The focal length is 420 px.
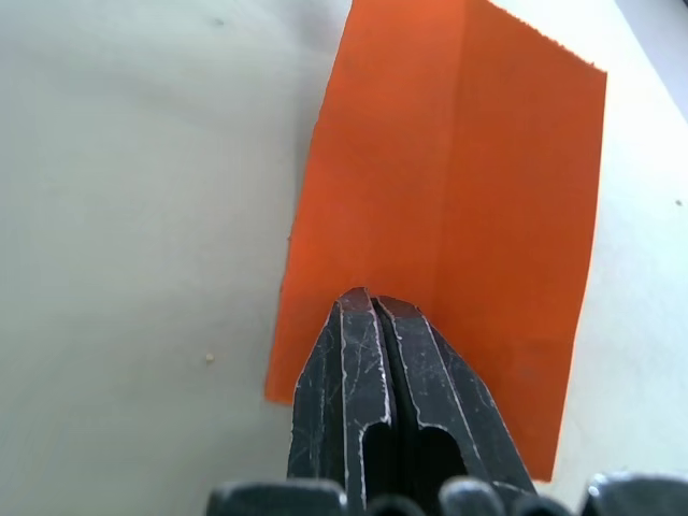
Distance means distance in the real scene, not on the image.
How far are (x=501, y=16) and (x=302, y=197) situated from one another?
3.39 inches

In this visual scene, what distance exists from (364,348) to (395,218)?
52 mm

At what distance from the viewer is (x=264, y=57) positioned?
0.452ft

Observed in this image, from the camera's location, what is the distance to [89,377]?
0.084 meters

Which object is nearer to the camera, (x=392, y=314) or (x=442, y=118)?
(x=392, y=314)

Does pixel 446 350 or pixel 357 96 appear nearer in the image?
pixel 446 350

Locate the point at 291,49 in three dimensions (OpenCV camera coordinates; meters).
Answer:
(-0.018, -0.071, 0.144)

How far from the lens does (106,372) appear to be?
86 millimetres

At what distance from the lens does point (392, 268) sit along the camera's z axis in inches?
4.32

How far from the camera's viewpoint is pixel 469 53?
0.125m

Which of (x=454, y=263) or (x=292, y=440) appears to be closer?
(x=292, y=440)

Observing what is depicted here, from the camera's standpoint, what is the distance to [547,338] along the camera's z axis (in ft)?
0.350

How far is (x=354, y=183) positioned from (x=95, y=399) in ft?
0.250

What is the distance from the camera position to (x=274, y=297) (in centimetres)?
10.3

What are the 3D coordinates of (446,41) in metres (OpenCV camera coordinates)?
(0.030, -0.063, 0.124)

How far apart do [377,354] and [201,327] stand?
0.152ft

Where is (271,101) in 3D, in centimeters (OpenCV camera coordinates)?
(-2.3, -4.7, 13.0)

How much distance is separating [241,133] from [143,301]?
0.054m

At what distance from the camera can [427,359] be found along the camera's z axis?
2.67 inches

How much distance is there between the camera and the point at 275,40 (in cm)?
14.3

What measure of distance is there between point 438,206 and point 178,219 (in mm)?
69
